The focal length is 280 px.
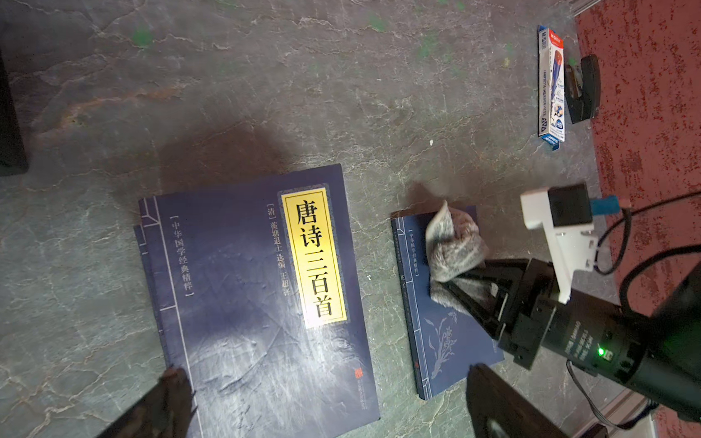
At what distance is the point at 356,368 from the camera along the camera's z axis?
0.684 ft

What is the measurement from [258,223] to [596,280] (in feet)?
2.071

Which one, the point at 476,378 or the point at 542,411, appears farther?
the point at 542,411

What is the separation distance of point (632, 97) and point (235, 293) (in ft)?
2.608

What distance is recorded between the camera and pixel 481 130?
41.9 cm

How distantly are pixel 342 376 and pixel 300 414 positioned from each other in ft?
0.122

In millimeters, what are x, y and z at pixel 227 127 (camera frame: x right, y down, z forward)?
(-108, -75, 237)

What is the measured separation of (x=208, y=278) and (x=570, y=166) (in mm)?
621

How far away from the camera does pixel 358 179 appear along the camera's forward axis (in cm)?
30.2

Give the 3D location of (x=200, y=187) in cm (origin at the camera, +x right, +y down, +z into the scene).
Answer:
(-12.4, -2.4, 22.1)

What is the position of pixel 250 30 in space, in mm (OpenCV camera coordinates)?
(-94, -164, 256)

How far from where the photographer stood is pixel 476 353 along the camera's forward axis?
35.0 centimetres

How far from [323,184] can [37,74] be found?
20.8cm

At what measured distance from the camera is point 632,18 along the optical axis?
0.587 m

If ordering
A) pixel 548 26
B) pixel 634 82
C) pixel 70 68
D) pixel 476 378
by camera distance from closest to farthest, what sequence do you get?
pixel 476 378, pixel 70 68, pixel 548 26, pixel 634 82

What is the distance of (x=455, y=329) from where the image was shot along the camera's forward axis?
1.110 feet

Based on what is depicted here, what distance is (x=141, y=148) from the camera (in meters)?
0.202

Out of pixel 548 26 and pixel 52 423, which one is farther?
pixel 548 26

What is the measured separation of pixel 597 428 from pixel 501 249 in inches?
13.33

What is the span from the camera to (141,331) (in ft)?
0.629

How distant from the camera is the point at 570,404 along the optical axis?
1.526 ft

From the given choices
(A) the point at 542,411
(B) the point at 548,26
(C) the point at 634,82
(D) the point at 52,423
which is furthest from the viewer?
(C) the point at 634,82

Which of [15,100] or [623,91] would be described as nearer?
[15,100]
